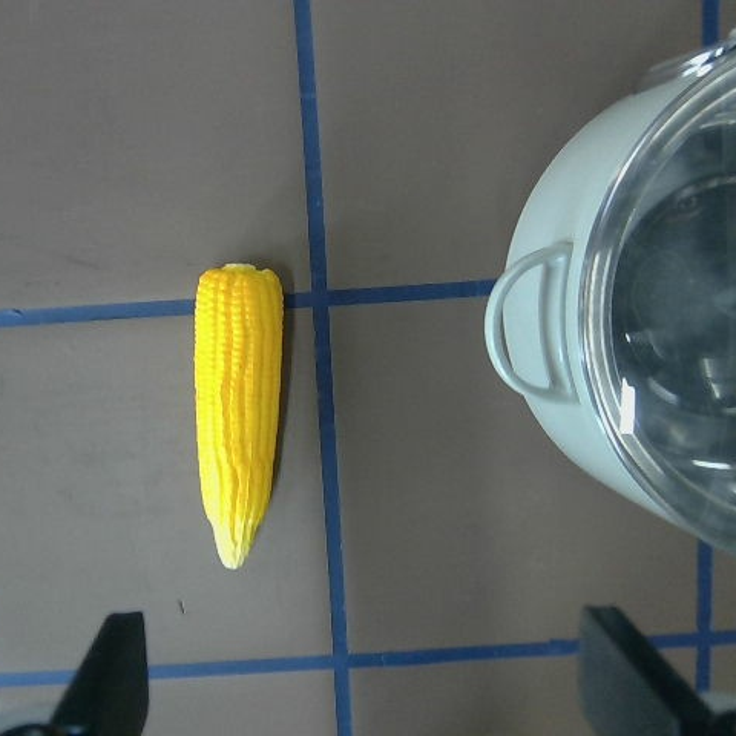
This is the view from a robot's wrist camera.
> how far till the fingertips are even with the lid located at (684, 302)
247 mm
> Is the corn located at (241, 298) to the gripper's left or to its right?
left
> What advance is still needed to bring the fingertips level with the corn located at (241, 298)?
241 mm
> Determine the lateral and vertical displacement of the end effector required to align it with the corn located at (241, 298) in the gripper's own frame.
46 mm to the left / 73 mm up
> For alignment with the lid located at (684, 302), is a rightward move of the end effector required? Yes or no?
yes
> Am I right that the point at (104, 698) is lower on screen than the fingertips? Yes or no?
yes
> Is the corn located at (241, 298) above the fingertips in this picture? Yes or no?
yes
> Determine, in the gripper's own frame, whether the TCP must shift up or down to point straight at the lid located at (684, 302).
up
